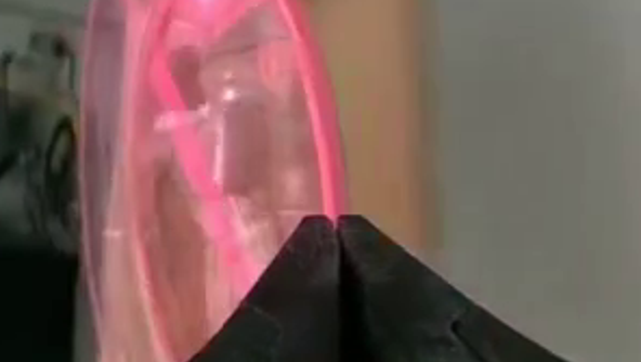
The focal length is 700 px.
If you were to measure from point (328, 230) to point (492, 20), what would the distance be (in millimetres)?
327

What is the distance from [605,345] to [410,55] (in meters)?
0.18

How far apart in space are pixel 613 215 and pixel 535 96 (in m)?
0.07

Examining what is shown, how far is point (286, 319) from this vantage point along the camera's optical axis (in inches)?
2.75

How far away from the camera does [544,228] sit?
1.184 ft

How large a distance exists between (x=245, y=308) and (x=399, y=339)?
0.02 metres

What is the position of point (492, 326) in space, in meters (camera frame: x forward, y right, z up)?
(0.070, 0.016, -0.014)

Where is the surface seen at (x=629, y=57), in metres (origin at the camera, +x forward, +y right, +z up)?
(0.338, 0.147, 0.059)

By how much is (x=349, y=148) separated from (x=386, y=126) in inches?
0.67

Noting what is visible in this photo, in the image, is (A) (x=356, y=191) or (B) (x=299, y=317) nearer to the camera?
(B) (x=299, y=317)

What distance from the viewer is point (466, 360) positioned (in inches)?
2.50

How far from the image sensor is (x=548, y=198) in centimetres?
36.1

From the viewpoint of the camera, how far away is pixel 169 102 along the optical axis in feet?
0.63

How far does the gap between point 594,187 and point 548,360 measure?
303mm

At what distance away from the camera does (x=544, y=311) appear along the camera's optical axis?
357mm

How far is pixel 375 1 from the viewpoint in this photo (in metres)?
0.25

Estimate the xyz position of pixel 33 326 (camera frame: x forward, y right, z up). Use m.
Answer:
(2.187, -0.903, -0.454)

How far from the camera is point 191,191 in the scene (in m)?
0.19

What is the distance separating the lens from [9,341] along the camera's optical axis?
2121mm
